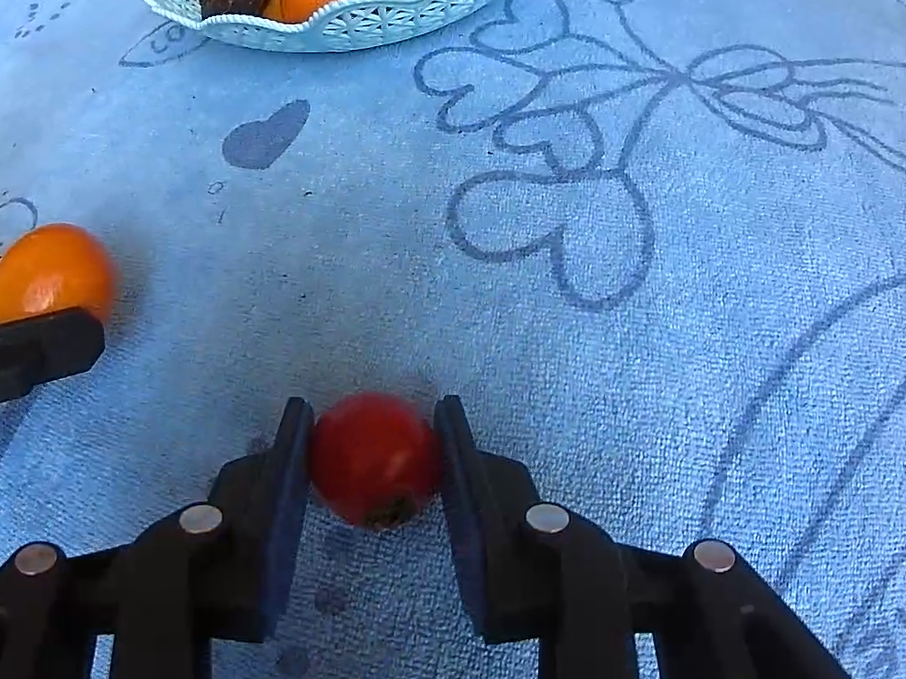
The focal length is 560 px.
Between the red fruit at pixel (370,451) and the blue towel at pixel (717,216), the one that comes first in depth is the red fruit.
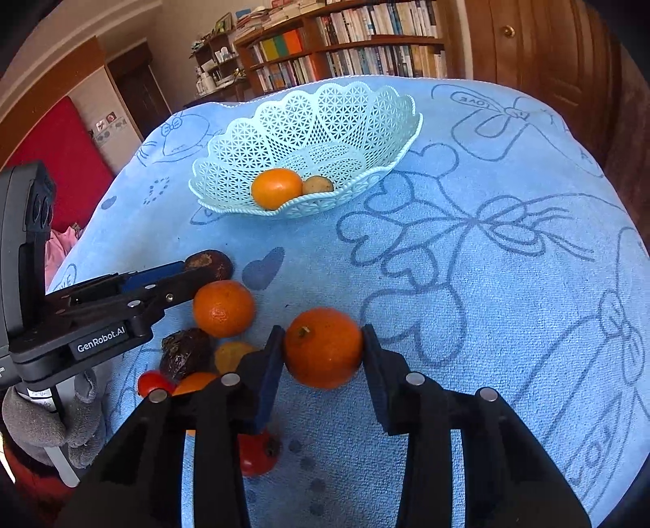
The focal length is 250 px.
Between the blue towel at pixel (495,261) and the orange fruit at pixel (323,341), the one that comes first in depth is the orange fruit.
